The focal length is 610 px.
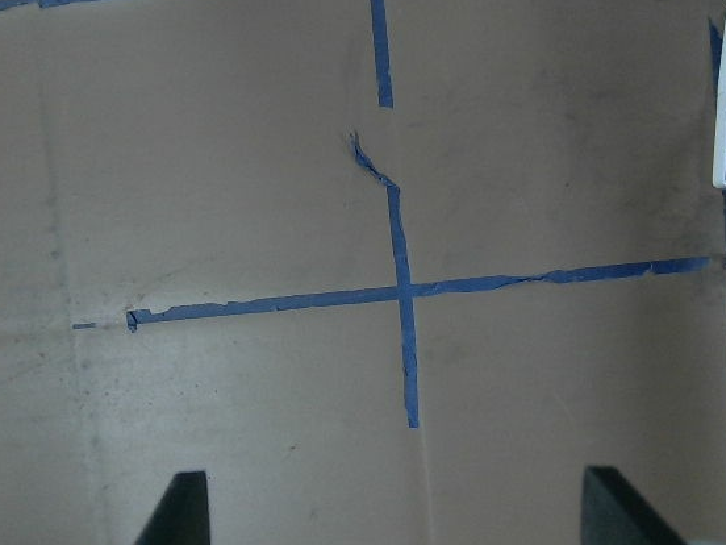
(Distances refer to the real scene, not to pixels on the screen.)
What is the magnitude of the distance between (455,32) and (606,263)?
0.656 feet

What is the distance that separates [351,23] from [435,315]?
0.221 m

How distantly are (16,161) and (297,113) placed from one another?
0.213 metres

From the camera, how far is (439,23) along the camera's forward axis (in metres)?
0.434

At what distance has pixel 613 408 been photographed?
17.85 inches

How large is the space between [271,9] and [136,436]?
33.3cm

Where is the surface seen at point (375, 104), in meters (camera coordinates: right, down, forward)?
(0.009, -0.122, 0.439)

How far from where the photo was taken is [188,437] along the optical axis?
18.09 inches

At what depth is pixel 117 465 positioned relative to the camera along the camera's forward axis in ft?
1.515

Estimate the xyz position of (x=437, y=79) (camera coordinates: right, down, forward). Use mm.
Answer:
(54, -139, 437)

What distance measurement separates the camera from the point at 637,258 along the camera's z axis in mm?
445

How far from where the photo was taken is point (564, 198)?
442 millimetres

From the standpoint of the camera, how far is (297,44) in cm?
43.6

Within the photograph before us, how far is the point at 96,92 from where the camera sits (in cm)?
44.1

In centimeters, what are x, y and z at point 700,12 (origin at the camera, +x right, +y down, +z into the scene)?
(24.0, -18.5, 43.1)

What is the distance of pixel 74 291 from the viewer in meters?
0.452

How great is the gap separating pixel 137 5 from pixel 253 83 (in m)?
0.102

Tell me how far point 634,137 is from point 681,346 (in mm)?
156
